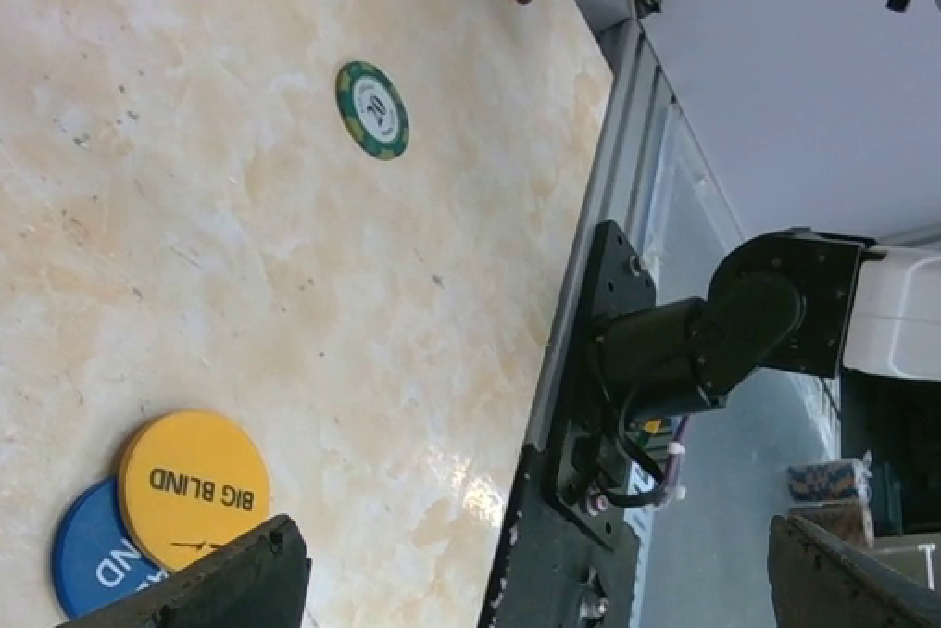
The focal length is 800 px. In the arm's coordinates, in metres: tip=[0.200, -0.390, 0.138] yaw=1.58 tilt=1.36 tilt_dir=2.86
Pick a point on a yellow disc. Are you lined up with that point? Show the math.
Yellow disc: pixel (195, 486)
Going straight down, the gripper lands at: (162, 595)
Error right in the picture ≈ 0.000 m
Error up in the picture ≈ 0.030 m
Picture right, in the arm's axes = (cos(yaw), sin(yaw)) = (cos(1.58), sin(1.58)) = (-0.009, 1.000)
Picture up, in the arm's axes = (-sin(yaw), cos(yaw)) = (-1.000, -0.009)
Move = error right * picture right + error up * picture up = 0.000 * (-0.009, 1.000) + 0.030 * (-1.000, -0.009) = (-0.030, 0.000) m
Target = tip + move = (0.200, -0.390) + (-0.030, 0.000) = (0.170, -0.390) m
Length of the move = sqrt((-0.030)^2 + 0.000^2) = 0.030 m
Lined up (within 0.02 m)? 0.030 >= 0.02, so no
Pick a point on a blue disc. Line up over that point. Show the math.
Blue disc: pixel (89, 554)
Going straight down, the gripper lands at: (162, 595)
Error right in the picture ≈ -0.024 m
Error up in the picture ≈ 0.007 m
Picture right, in the arm's axes = (cos(yaw), sin(yaw)) = (cos(1.58), sin(1.58)) = (-0.009, 1.000)
Picture up, in the arm's axes = (-sin(yaw), cos(yaw)) = (-1.000, -0.009)
Move = error right * picture right + error up * picture up = -0.024 * (-0.009, 1.000) + 0.007 * (-1.000, -0.009) = (-0.007, -0.024) m
Target = tip + move = (0.200, -0.390) + (-0.007, -0.024) = (0.193, -0.414) m
Length of the move = sqrt((-0.007)^2 + (-0.024)^2) = 0.025 m
Lined up before the move (within 0.02 m)? 0.025 >= 0.02, so no
